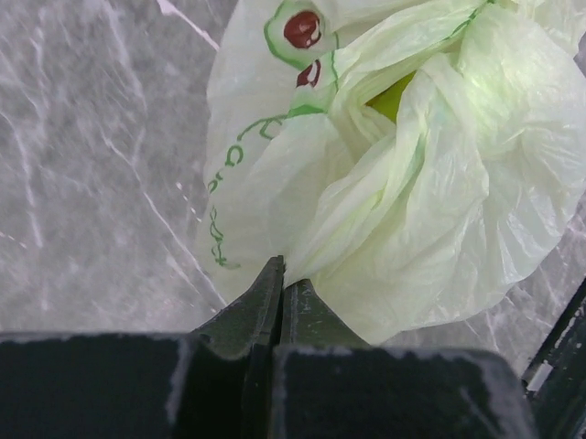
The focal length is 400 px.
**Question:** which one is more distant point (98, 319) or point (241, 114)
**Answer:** point (98, 319)

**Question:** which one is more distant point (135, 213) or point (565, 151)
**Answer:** point (135, 213)

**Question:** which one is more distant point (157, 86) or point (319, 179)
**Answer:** point (157, 86)

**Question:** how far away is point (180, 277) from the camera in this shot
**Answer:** 29.1 cm

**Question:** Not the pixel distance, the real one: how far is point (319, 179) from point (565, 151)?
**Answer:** 9.4 cm

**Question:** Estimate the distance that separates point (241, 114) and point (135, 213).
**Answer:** 14.0 cm

